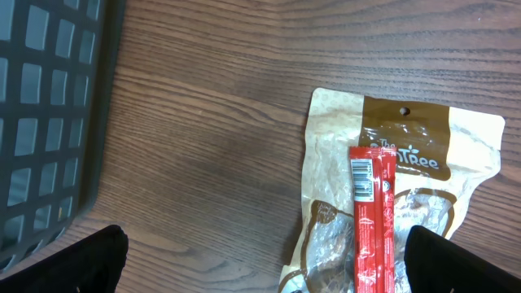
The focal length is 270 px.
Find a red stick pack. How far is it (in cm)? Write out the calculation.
Position in the image: (373, 159)
Endpoints: (355, 219), (392, 219)
Size in the image = 392 - 355 = 37 px
True size ≈ 2.8 cm
Distance = focal length * true size / size in the image = 270 * 2.8 / 37 = 20.4 cm
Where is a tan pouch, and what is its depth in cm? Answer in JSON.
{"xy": [445, 137], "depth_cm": 21.1}
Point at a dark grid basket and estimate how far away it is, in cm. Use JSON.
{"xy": [57, 32], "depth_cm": 18.5}
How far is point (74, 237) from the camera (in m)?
0.298
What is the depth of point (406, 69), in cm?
22.5
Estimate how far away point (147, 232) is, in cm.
28.2
